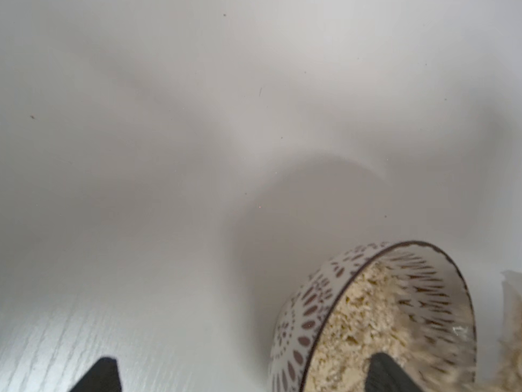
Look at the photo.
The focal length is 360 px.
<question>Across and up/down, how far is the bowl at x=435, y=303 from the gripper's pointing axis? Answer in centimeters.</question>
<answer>9.0 cm right, then 4.8 cm down</answer>
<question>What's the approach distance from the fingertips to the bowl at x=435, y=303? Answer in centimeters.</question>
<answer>6.3 cm</answer>
